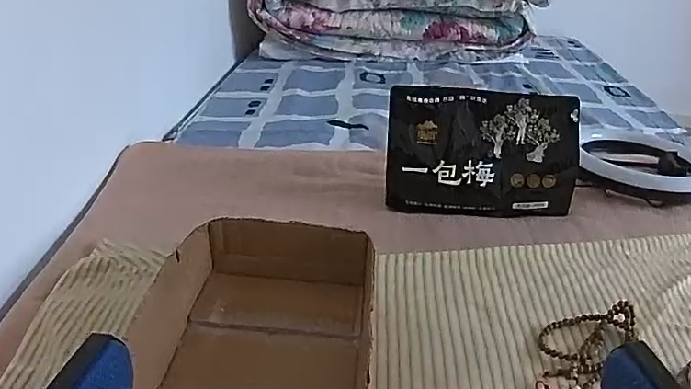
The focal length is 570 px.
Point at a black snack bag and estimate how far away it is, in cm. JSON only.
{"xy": [464, 151], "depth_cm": 66.5}
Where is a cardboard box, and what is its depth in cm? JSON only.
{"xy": [250, 333], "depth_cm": 47.2}
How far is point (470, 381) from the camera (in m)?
0.433
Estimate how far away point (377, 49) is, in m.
1.376
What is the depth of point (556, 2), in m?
1.769
